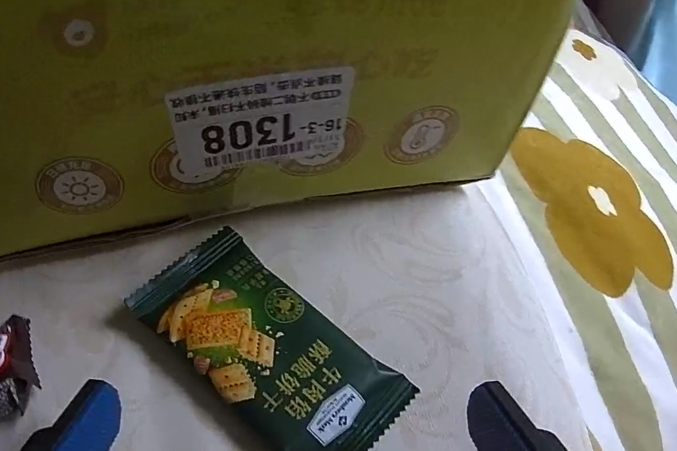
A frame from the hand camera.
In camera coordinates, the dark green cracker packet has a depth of 13.4 cm.
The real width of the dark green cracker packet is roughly 4.4 cm.
